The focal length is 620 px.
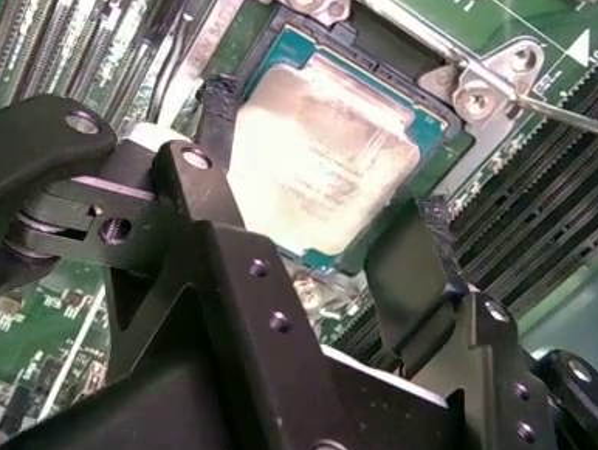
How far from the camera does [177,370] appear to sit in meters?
0.072

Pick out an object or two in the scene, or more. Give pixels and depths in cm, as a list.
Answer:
- cpu (316, 145): 14.5 cm

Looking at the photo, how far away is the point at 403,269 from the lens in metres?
0.141

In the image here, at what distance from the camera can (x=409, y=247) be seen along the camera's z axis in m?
0.143

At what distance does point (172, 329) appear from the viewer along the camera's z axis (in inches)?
3.54

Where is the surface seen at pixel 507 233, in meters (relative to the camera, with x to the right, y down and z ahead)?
(0.056, 0.002, 0.168)

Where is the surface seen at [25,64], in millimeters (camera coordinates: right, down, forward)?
(-63, -37, 137)

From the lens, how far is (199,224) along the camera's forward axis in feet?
0.298

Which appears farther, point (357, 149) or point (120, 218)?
point (357, 149)

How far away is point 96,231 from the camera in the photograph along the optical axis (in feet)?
0.326

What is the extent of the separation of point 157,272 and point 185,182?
0.018 m

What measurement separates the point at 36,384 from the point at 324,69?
148 millimetres

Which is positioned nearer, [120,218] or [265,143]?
[120,218]

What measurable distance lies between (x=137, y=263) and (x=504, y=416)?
63mm

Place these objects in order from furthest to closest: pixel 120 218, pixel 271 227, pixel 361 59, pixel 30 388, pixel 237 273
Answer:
pixel 30 388, pixel 271 227, pixel 361 59, pixel 120 218, pixel 237 273

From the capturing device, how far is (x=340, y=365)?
0.286 ft

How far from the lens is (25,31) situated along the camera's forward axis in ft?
0.436

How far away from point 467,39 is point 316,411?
10.0cm
